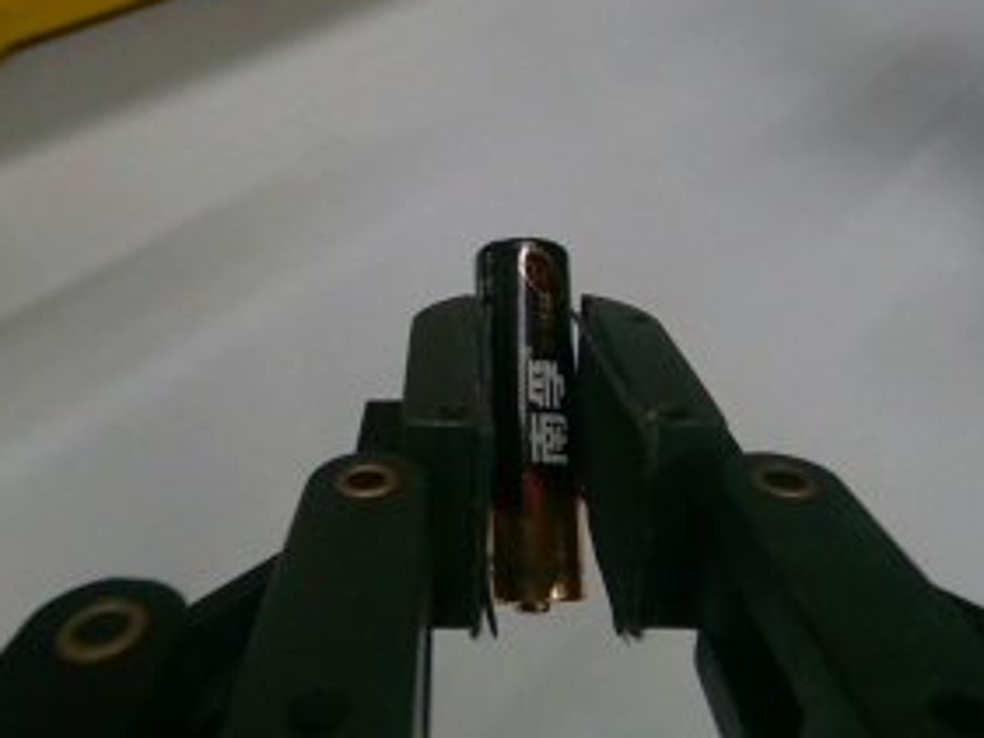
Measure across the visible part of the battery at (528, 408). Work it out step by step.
True size: about 4.4 cm
Edges: (521, 239), (537, 609)
Apparent size = sqrt((537 - 521)^2 + (609 - 239)^2) = 370 px
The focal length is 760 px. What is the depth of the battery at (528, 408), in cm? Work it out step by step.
Depth = focal length * true size / apparent size = 760 * 4.4 / 370 = 9.0 cm
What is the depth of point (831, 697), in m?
0.05
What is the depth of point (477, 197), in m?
0.25
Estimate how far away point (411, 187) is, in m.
0.25
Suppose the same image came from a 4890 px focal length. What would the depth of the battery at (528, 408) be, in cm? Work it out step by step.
Depth = focal length * true size / apparent size = 4890 * 4.4 / 370 = 58.2 cm
